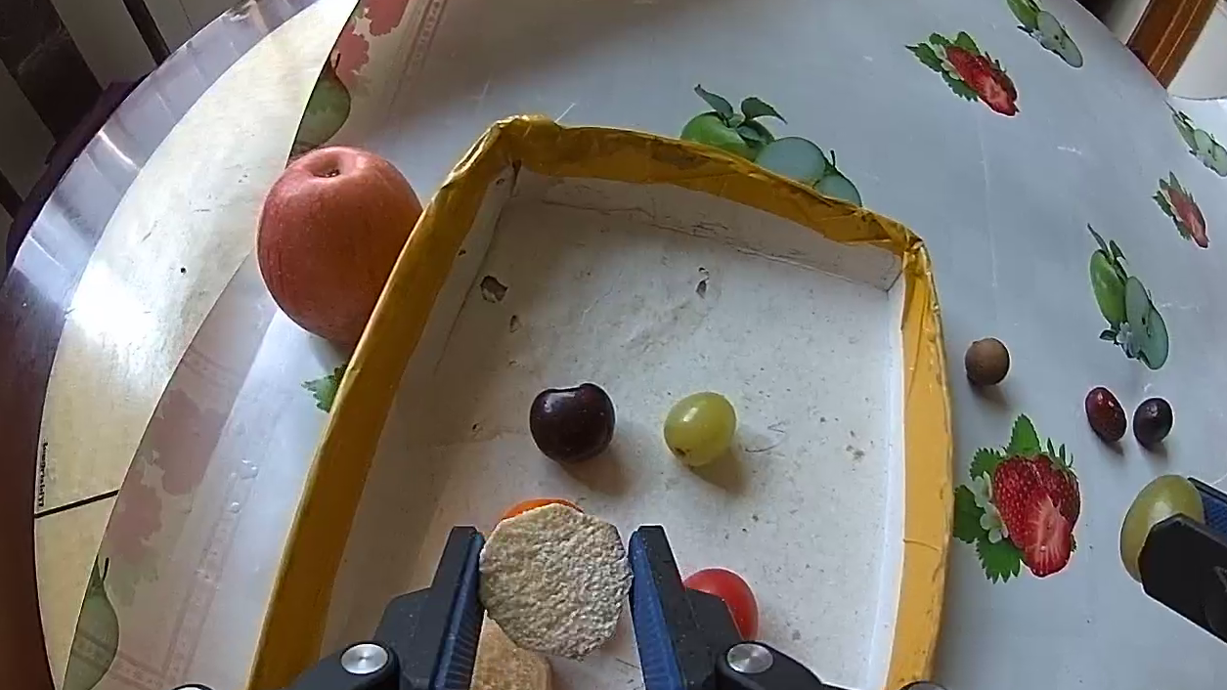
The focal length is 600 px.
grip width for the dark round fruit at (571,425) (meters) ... 0.028
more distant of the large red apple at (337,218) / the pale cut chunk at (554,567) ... large red apple
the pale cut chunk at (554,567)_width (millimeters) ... 29
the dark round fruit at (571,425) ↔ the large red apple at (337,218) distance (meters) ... 0.105
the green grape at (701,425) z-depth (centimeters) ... 19.7
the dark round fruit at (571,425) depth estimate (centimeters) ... 19.7
